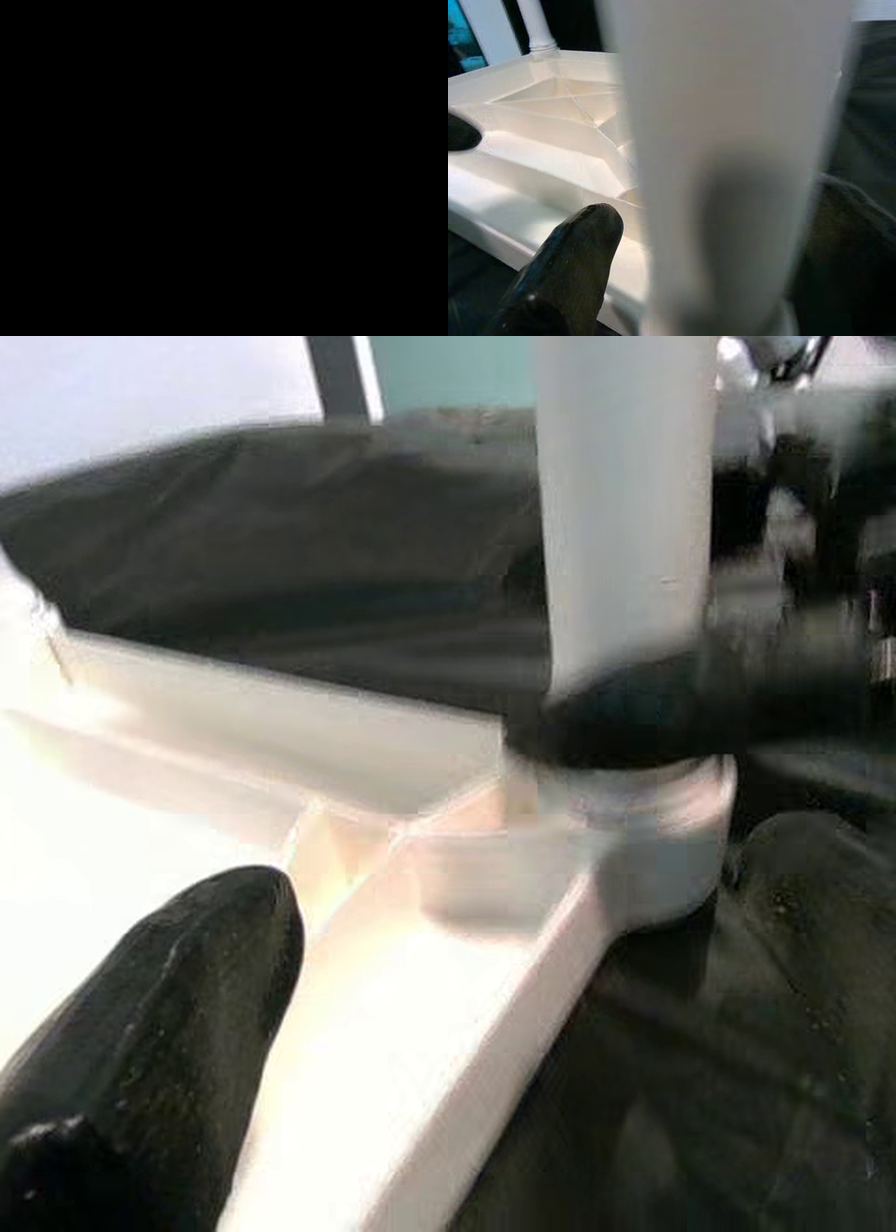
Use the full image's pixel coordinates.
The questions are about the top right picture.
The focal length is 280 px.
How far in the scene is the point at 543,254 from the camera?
2.63 inches

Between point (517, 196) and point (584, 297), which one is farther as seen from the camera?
point (517, 196)

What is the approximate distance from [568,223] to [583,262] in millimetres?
13

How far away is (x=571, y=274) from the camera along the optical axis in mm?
67

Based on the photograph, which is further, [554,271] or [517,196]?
[517,196]

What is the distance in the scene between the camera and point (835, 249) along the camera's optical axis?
74 mm

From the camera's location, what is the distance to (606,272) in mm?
84

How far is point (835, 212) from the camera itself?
7.5 cm

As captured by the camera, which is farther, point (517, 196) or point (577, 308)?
point (517, 196)

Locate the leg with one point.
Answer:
(728, 161)

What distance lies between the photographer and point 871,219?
6.5cm

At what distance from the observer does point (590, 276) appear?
0.074 meters

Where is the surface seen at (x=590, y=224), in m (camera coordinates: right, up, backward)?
(-0.023, -0.017, -0.080)

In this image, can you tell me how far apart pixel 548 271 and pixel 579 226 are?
1.6 centimetres

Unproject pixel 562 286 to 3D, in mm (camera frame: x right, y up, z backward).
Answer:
(-25, -27, -63)

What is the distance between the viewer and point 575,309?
0.065 metres

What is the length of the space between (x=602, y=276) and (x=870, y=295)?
6.7 cm
